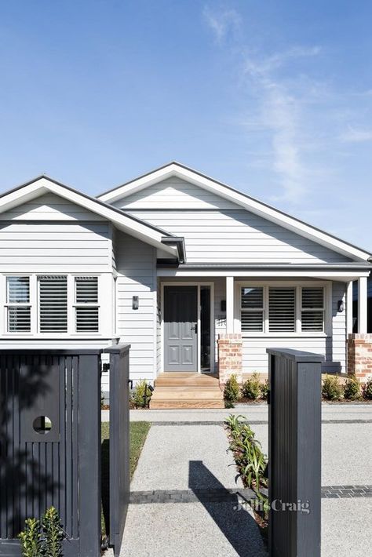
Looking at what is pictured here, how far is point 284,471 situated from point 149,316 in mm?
7479

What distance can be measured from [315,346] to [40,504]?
9.98 metres

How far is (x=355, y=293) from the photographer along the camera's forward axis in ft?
80.1

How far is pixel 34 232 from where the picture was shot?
29.6ft

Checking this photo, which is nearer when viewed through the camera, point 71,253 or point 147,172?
point 71,253

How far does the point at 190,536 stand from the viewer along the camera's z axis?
11.4 feet

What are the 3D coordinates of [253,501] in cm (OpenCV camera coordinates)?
(69, 228, 414)

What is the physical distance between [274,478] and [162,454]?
3026mm

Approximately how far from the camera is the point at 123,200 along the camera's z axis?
11.9 m

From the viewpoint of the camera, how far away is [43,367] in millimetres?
3074

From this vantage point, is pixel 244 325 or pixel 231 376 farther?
pixel 244 325

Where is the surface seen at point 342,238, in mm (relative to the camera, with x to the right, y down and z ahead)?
(4313, -1092, 11180)

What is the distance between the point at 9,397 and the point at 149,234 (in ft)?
20.7

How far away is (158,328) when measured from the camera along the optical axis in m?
11.1

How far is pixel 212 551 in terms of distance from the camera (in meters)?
3.27

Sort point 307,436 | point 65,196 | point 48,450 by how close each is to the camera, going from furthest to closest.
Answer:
point 65,196 → point 48,450 → point 307,436

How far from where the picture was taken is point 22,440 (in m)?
3.06

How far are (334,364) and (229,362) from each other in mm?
3699

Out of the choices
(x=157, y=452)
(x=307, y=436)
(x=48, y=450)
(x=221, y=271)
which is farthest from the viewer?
(x=221, y=271)

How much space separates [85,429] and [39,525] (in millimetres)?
768

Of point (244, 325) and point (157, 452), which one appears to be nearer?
point (157, 452)

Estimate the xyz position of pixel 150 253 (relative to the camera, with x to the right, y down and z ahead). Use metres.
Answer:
(-0.89, -0.64, 10.12)

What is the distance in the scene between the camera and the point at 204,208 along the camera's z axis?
38.9 feet
